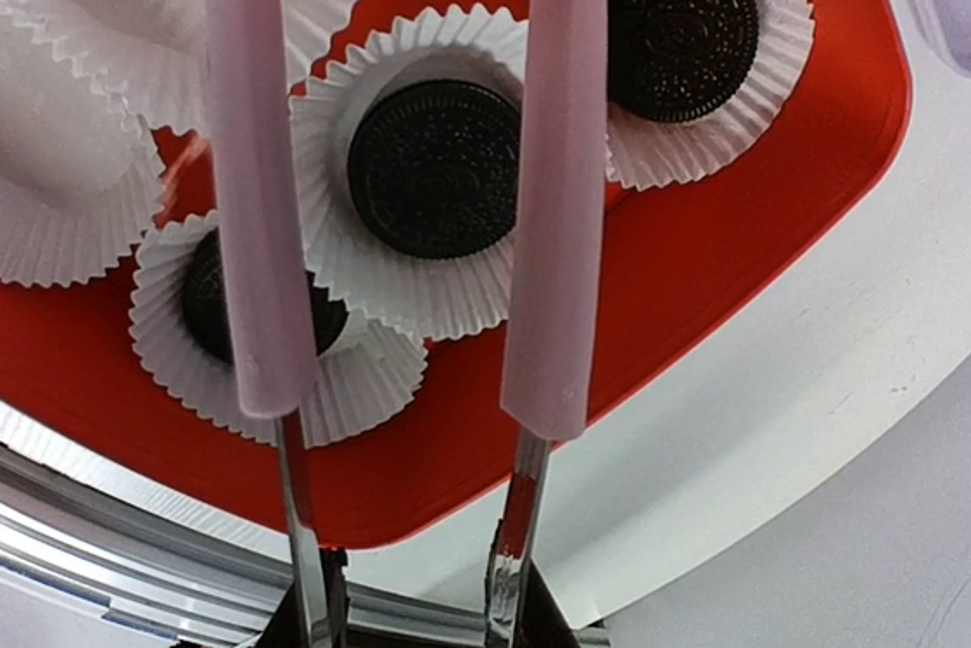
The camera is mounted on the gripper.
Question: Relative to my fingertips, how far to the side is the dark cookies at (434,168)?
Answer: right 0.6 cm

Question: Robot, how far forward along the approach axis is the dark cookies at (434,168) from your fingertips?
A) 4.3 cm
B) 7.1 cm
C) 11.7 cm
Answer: B) 7.1 cm

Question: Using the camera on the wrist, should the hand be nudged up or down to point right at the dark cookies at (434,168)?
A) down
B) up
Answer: B) up

